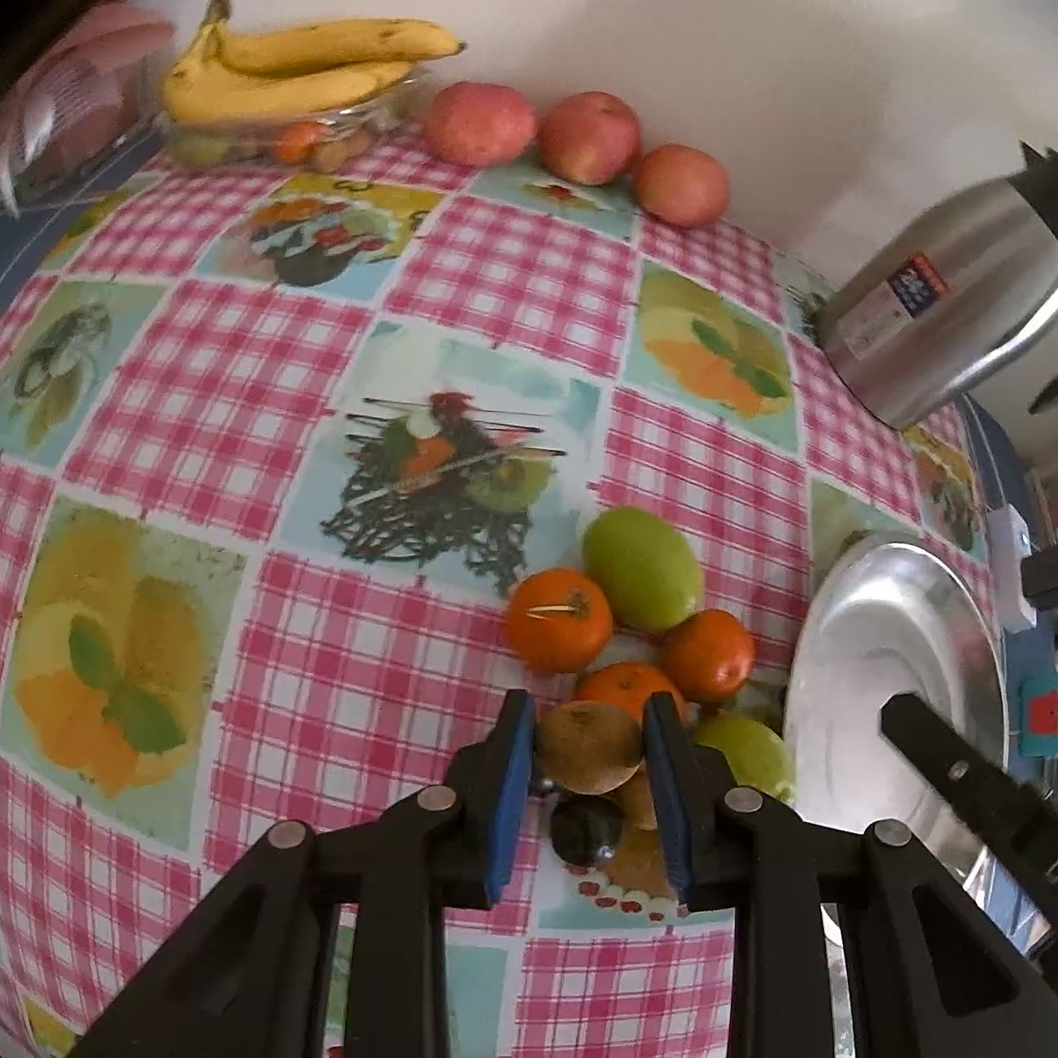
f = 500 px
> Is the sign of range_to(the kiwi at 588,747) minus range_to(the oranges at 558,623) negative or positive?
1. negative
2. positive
1
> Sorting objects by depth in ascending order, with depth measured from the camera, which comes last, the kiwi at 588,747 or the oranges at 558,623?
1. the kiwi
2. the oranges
2
